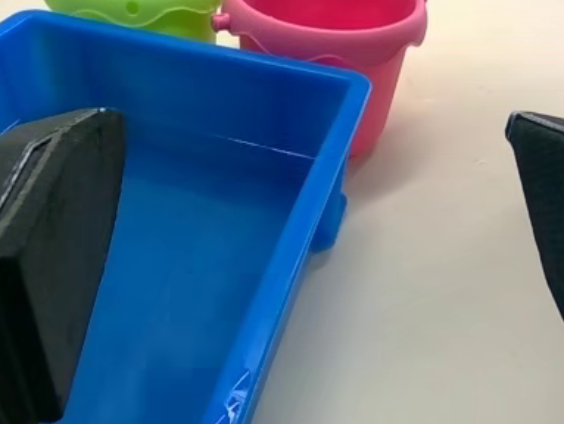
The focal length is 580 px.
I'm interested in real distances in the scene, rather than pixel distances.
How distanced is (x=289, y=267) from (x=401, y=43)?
0.514 ft

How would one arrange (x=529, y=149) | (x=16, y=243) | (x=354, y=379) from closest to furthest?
(x=16, y=243), (x=529, y=149), (x=354, y=379)

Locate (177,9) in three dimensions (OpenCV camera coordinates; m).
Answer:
(-0.056, -0.107, 0.296)

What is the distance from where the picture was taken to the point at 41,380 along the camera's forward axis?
2.62 inches

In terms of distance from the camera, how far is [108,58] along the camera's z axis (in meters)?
0.298

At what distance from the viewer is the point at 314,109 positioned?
0.916 feet

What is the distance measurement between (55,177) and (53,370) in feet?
0.072

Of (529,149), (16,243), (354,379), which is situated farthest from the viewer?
(354,379)

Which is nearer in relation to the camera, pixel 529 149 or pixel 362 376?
pixel 529 149

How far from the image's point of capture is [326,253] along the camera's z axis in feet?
0.952

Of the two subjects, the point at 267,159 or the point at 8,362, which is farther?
the point at 267,159

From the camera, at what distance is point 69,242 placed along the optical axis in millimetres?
70

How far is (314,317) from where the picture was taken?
26.0 centimetres

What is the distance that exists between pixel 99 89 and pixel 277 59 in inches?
4.20

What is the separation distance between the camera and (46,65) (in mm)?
310

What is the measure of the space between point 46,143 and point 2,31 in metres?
0.259

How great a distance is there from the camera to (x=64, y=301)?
0.069 m

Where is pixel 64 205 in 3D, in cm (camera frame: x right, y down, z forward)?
(-2.6, -0.1, 6.8)

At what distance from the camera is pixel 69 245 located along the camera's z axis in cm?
7.0

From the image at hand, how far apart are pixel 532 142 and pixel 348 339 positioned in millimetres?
176

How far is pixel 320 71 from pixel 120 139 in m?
0.186

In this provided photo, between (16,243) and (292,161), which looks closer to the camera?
(16,243)

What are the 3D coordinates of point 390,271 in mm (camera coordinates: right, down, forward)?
(53, 28, 285)
